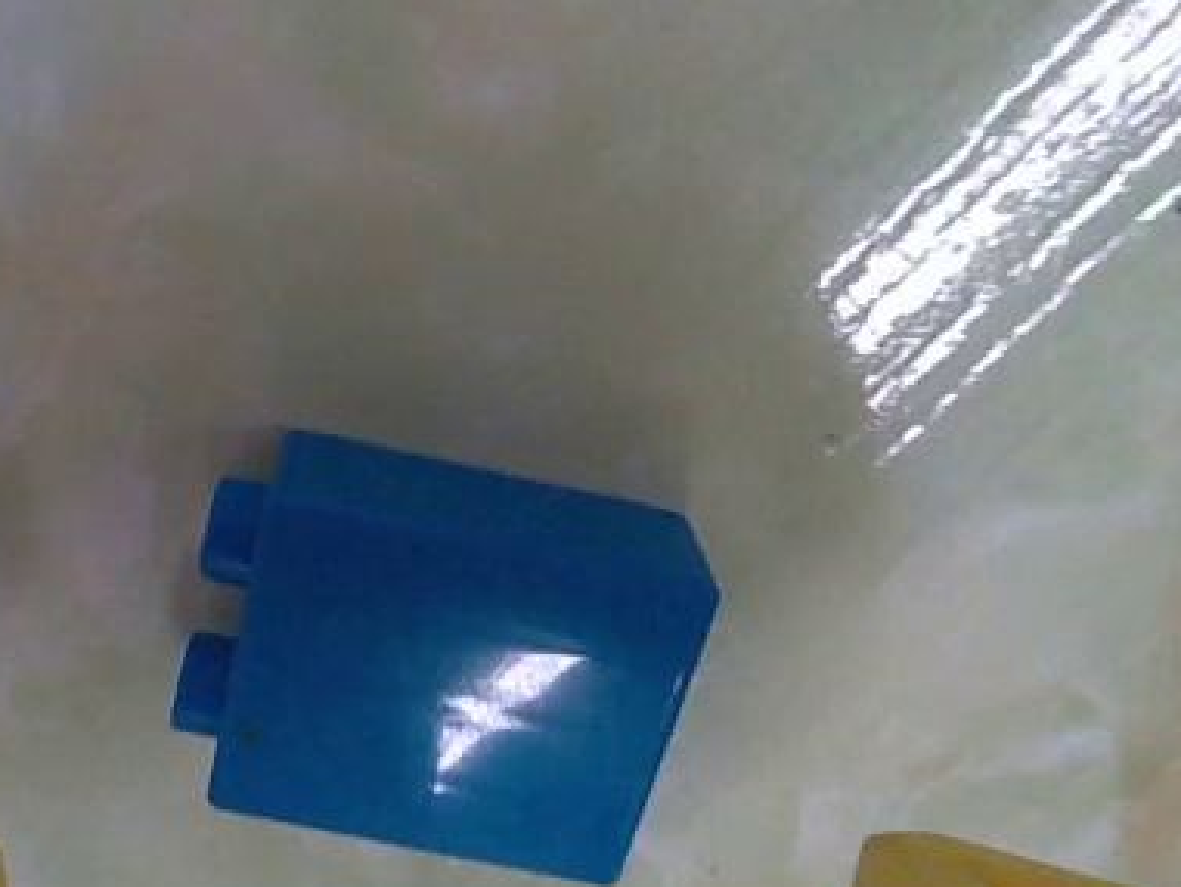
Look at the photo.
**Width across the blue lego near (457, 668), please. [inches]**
1.5 inches.

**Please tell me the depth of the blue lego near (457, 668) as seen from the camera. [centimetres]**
10.3 centimetres.

